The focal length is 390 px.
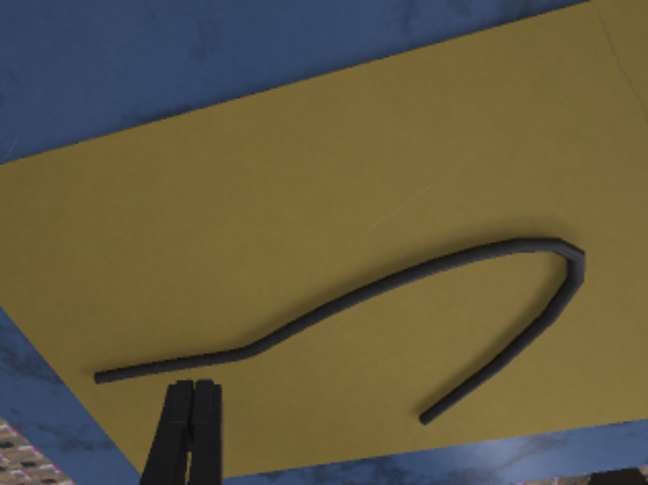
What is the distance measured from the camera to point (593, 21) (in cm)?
14.5

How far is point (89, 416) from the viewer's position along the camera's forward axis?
0.679 ft

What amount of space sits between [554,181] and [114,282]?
18.8cm

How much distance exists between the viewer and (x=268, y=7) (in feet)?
0.41

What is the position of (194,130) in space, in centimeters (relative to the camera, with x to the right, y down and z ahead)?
(-4.8, -4.0, 13.5)

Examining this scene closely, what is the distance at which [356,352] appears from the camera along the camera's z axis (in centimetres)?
20.9

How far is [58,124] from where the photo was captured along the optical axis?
0.414 feet

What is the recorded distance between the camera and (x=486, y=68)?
0.15 m

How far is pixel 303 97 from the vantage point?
138mm

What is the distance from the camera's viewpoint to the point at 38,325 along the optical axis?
0.542ft

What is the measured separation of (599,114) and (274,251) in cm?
12.7

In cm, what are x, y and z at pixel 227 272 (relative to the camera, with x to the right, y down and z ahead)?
(-4.5, 1.4, 16.9)

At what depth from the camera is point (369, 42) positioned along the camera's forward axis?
0.444ft

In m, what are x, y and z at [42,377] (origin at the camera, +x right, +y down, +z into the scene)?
(-0.158, 0.075, 0.185)
